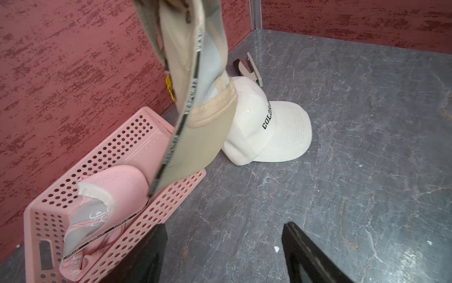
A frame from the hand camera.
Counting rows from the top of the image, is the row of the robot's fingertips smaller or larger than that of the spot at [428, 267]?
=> Smaller.
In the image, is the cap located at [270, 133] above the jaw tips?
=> Yes.
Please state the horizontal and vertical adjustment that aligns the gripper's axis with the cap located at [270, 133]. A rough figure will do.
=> 11 cm to the right; 6 cm down.
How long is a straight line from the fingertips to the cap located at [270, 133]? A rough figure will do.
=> 29 cm.
